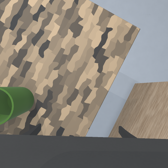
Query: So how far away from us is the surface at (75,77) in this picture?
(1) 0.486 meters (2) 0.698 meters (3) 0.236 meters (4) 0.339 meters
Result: 4
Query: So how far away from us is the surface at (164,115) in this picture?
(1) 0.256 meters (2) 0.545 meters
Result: 2
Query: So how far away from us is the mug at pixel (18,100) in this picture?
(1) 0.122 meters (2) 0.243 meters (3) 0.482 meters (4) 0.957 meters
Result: 2
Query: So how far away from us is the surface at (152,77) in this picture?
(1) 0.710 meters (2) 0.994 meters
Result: 2
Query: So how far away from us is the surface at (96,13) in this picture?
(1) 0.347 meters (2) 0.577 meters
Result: 1
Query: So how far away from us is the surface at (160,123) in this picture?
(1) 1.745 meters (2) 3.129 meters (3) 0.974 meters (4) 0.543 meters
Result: 4
